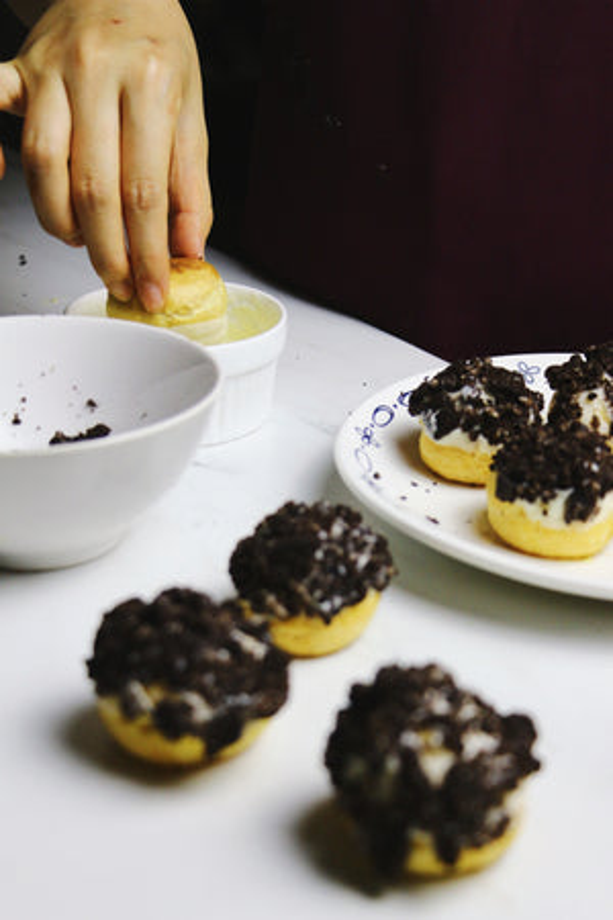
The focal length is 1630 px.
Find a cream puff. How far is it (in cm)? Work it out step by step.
Position in the image: (428, 771)
Edge pixels: (370, 683), (487, 863)
Size in the image = sqrt((487 - 370)^2 + (863 - 683)^2) = 215 px
Actual size: about 5.4 cm
Depth = focal length * actual size / size in the image = 1630 * 5.4 / 215 = 40.9 cm
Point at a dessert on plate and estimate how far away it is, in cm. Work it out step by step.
Position in the image: (470, 416)
Edge pixels: (423, 461), (517, 373)
Size in the image = sqrt((517 - 423)^2 + (461 - 373)^2) = 129 px
Actual size: about 4.5 cm
Depth = focal length * actual size / size in the image = 1630 * 4.5 / 129 = 56.9 cm
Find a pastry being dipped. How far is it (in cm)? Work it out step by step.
Position in the image: (184, 303)
Edge pixels: (107, 309), (225, 299)
Size in the image = sqrt((225 - 107)^2 + (309 - 299)^2) = 118 px
Actual size: about 4.4 cm
Depth = focal length * actual size / size in the image = 1630 * 4.4 / 118 = 60.8 cm
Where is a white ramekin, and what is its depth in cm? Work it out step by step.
Position in the image: (231, 362)
Edge pixels: (92, 291), (272, 389)
Size in the image = sqrt((272 - 92)^2 + (389 - 291)^2) = 205 px
Actual size: about 7.6 cm
Depth = focal length * actual size / size in the image = 1630 * 7.6 / 205 = 60.4 cm
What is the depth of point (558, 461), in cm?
51.8
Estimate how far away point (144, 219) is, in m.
0.592
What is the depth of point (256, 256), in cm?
79.5
